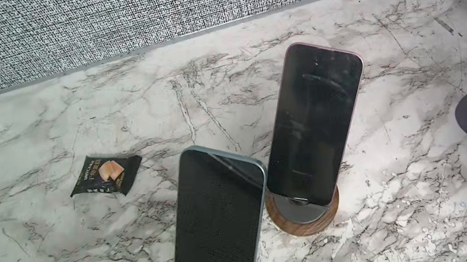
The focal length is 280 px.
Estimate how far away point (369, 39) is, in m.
0.485
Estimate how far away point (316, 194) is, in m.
0.283
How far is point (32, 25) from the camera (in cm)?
45.7
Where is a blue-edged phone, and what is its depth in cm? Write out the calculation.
Position in the image: (223, 180)
Endpoints: (176, 232), (258, 242)
Size in pixels = √((258 − 176)² + (242 − 232)²) = 83 px
Real size ≈ 6.9 cm
Depth = focal length × real size / size in pixels = 280 × 6.9 / 83 = 23.3 cm
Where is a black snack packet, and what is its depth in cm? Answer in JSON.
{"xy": [107, 173], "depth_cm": 36.9}
